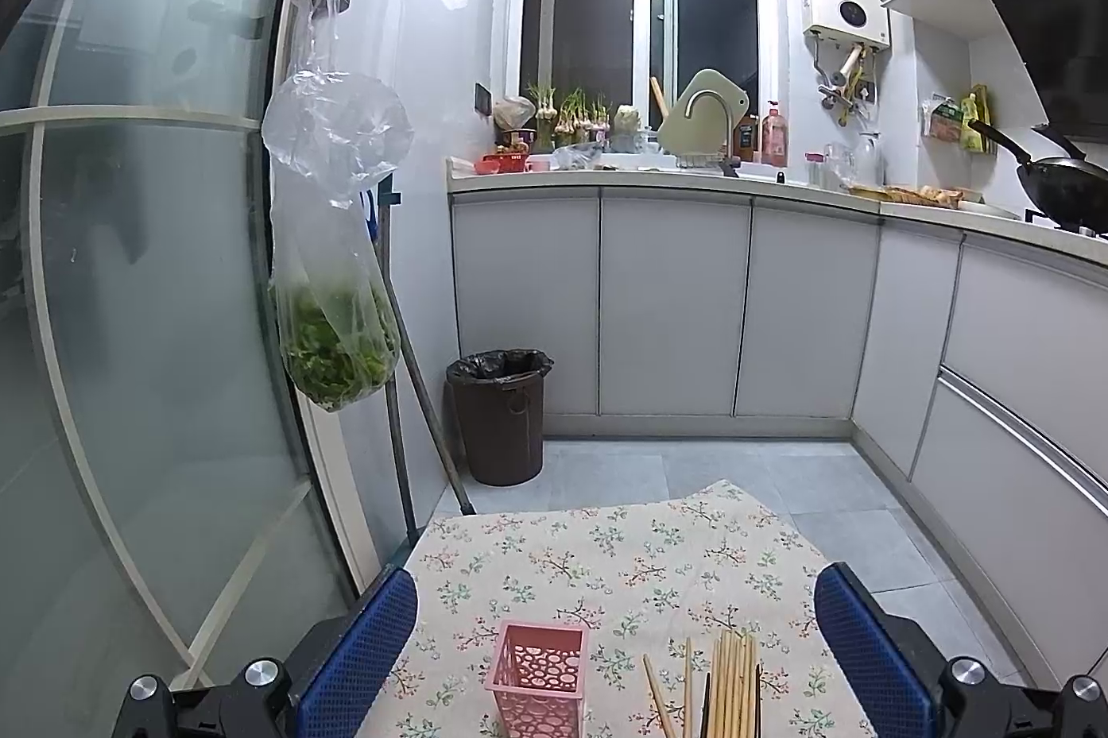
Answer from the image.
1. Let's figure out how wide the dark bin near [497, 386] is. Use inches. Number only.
8.5
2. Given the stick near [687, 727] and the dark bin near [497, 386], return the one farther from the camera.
dark bin
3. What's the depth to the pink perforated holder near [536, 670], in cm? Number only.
43.1
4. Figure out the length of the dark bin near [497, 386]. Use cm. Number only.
36.8
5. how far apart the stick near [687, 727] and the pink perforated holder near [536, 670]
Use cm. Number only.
15.4
